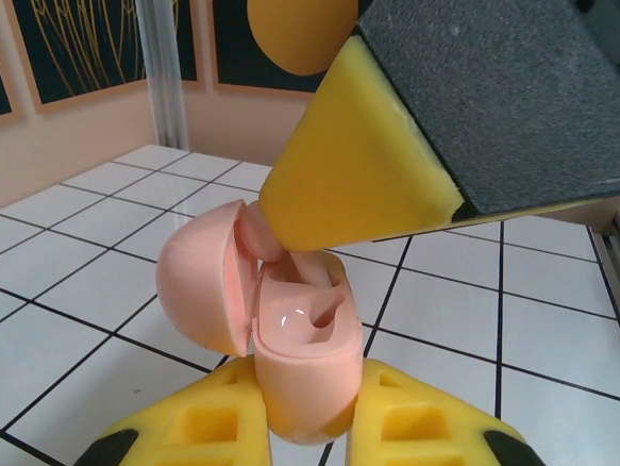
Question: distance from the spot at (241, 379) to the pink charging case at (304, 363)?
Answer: That's roughly 0.6 inches.

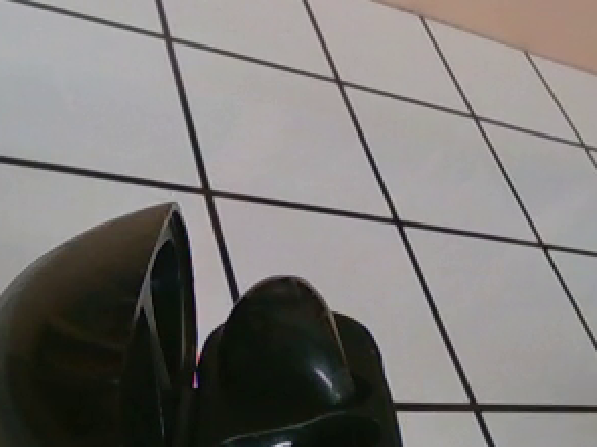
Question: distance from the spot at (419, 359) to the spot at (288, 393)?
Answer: That's roughly 10.4 inches.

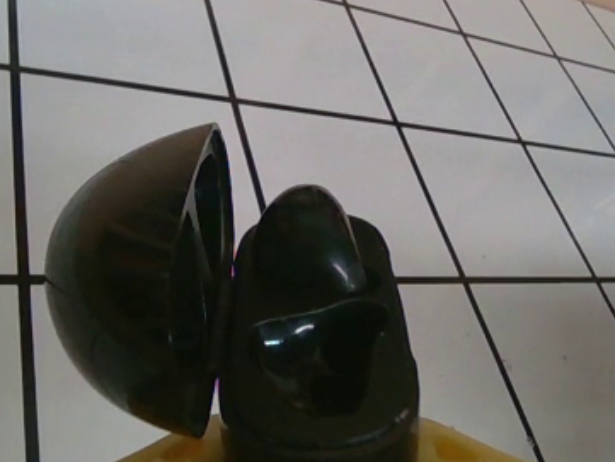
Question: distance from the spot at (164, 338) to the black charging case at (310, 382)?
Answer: That's roughly 0.6 inches.

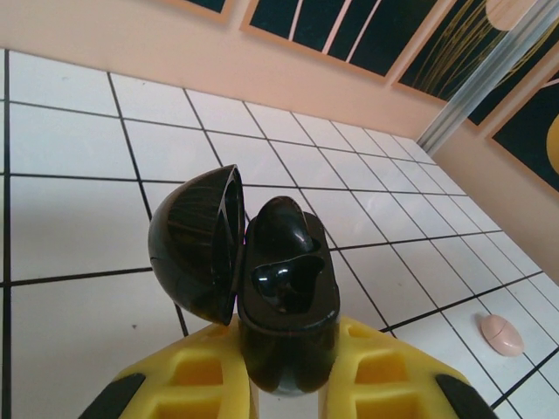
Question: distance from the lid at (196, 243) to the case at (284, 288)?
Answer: That's roughly 0.8 inches.

